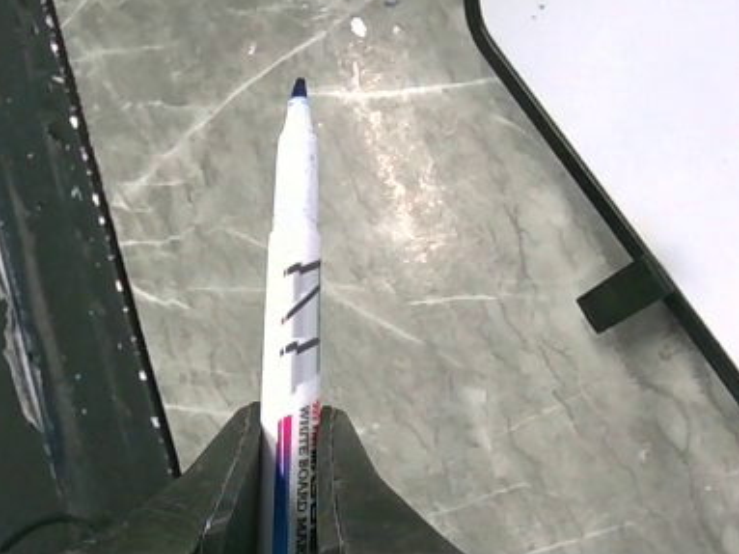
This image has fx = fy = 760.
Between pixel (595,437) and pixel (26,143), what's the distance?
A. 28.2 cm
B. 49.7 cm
A
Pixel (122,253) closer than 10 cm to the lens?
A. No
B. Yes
A
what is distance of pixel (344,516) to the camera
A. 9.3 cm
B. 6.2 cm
A
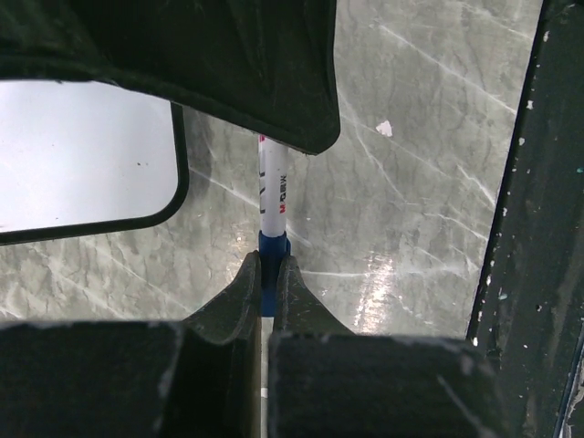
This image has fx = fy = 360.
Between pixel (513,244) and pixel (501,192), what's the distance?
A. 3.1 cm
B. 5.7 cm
A
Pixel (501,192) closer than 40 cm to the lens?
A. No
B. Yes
B
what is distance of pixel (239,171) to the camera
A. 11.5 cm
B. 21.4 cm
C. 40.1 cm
B
